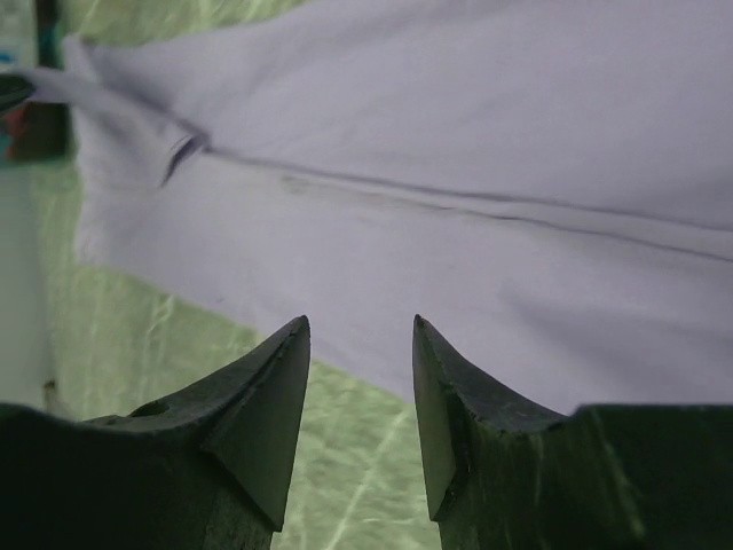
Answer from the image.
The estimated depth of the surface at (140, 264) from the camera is 452 mm.
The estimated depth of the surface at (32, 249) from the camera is 692 mm.
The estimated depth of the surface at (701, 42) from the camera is 157 mm.
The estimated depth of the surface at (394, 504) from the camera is 285 mm.
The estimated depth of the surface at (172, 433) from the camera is 54 mm.
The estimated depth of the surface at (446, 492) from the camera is 78 mm.
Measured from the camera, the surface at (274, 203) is 307 mm away.
